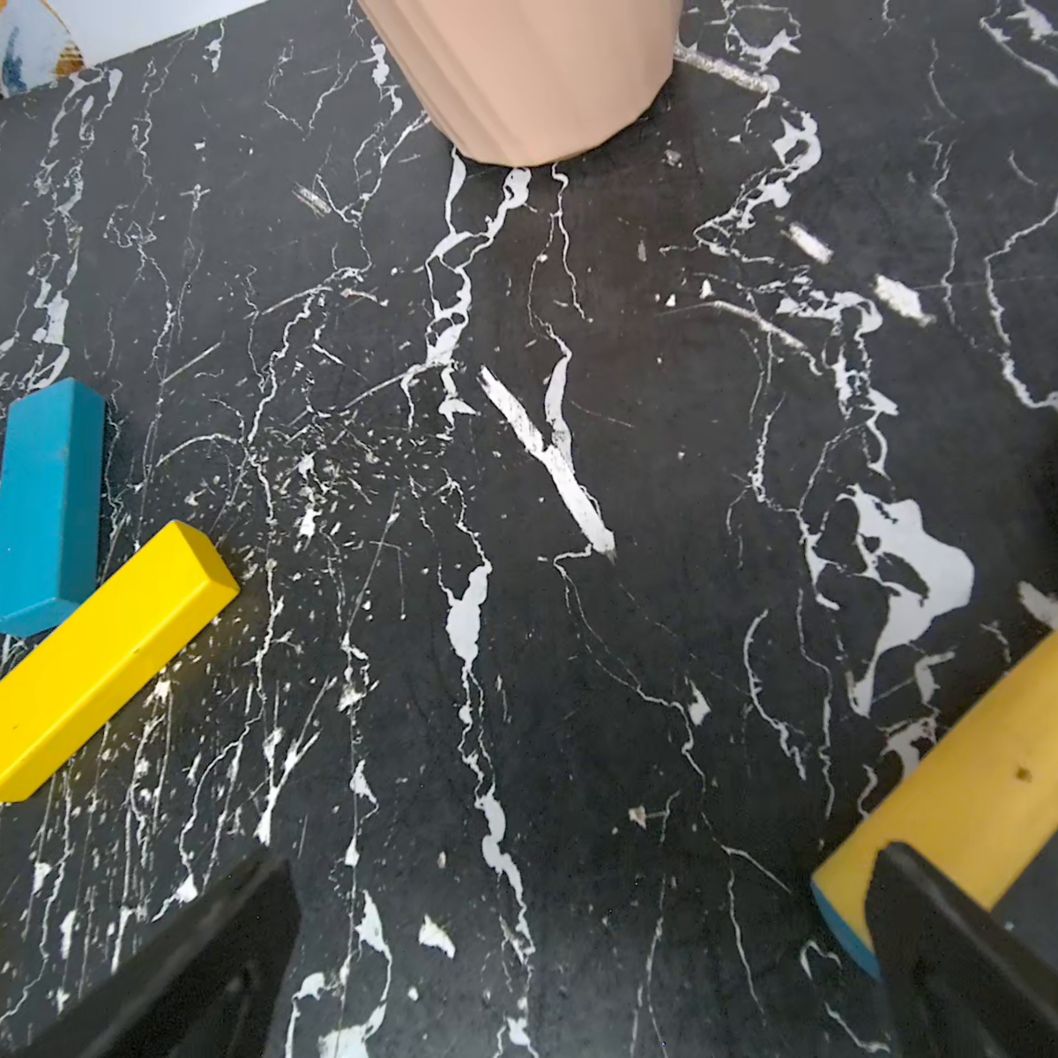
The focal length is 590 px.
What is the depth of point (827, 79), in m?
0.221
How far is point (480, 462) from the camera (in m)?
0.197
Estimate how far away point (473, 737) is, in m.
0.168
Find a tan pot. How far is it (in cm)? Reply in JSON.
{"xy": [535, 78], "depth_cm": 19.8}
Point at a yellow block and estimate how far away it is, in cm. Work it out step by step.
Location: (59, 696)
Opposite edges: (54, 630), (125, 703)
Size in pixels = √((125 - 54)² + (703 - 630)²) = 102 px
Physical size ≈ 3.2 cm
Depth = focal length × physical size / size in pixels = 590 × 3.2 / 102 = 18.5 cm
